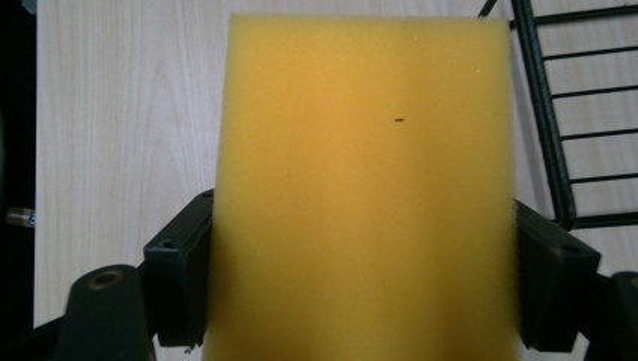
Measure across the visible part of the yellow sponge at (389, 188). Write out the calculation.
Actual size ≈ 6.3 cm
Opposite edges: (217, 188), (512, 188)
Apparent size = 512 - 217 = 295 px
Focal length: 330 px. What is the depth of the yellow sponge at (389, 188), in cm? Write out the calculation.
Distance = focal length * actual size / apparent size = 330 * 6.3 / 295 = 7.0 cm
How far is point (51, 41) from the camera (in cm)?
18.4
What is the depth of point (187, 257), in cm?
6.2
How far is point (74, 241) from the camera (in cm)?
16.7
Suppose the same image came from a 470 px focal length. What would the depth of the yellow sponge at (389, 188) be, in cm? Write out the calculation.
Distance = focal length * actual size / apparent size = 470 * 6.3 / 295 = 10.0 cm
